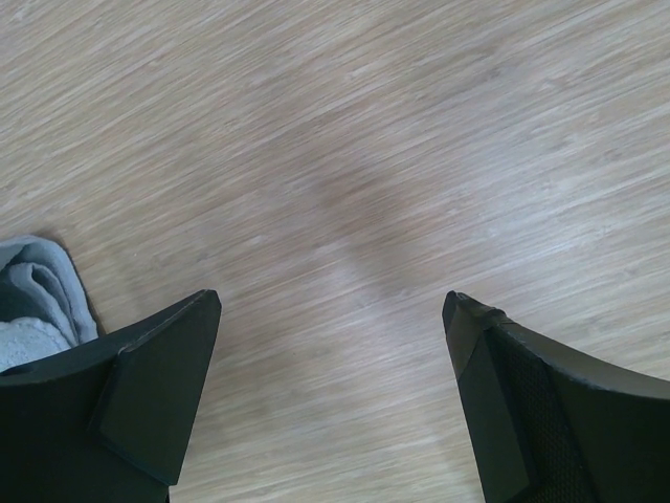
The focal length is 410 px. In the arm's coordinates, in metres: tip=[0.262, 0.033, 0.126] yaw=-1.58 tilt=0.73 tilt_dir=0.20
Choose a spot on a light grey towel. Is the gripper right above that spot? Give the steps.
Light grey towel: pixel (38, 275)
Where the gripper would land: (365, 250)
Error right in the picture ≈ -0.232 m
Error up in the picture ≈ -0.025 m
Picture right, in the arm's axes = (cos(yaw), sin(yaw)) = (cos(-1.58), sin(-1.58)) = (-0.009, -1.000)
Picture up, in the arm's axes = (-sin(yaw), cos(yaw)) = (1.000, -0.009)
Move = error right × picture right + error up × picture up = -0.232 × (-0.009, -1.000) + (-0.025) × (1.000, -0.009) = (-0.023, 0.232) m
Goal = tip + move = (0.262, 0.033) + (-0.023, 0.232) = (0.239, 0.265) m
Distance to move = √((-0.023)² + 0.232²) = 0.233 m
Lined up (within 0.02 m)? 0.233 ≥ 0.02, so no
